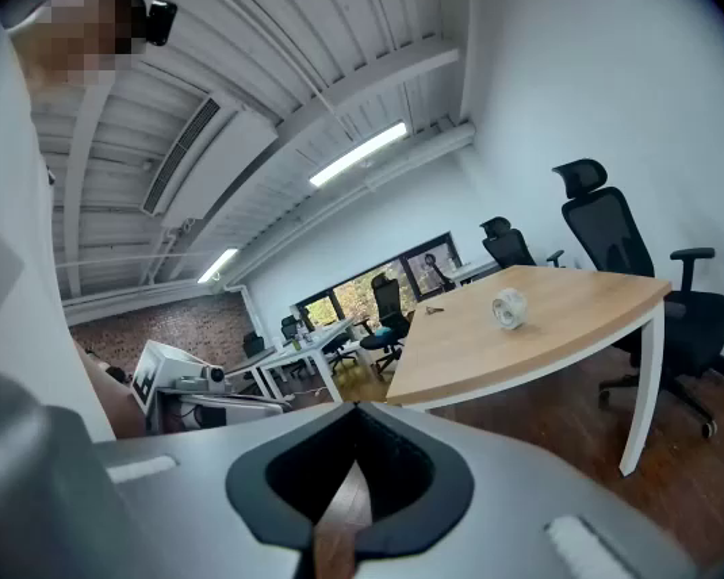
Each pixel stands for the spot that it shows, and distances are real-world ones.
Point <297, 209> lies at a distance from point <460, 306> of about 3.26 meters.
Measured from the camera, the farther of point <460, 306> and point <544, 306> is point <460, 306>.
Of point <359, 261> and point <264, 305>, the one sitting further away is point <264, 305>.
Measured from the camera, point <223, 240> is 3.06 meters away.
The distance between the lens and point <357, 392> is 2.02 meters.
